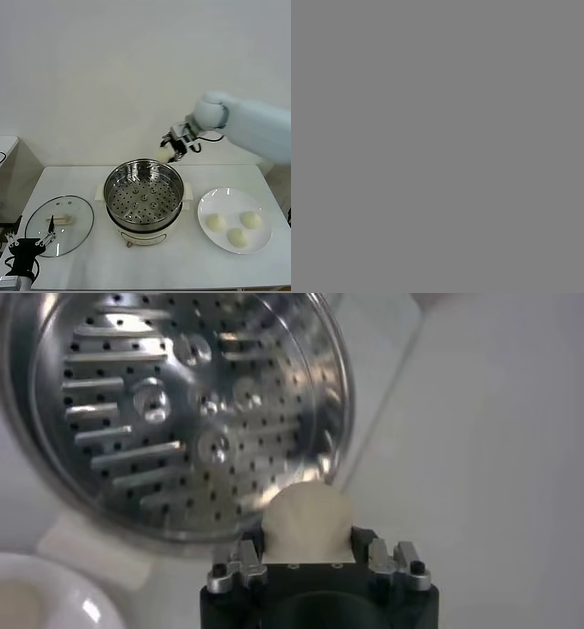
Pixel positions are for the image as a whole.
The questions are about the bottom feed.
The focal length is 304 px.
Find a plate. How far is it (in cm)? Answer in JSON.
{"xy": [54, 589], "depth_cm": 35.8}
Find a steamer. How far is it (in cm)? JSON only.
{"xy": [174, 402], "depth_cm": 30.7}
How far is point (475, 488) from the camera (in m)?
0.608
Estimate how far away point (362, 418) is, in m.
0.608
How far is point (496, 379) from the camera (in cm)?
59.2
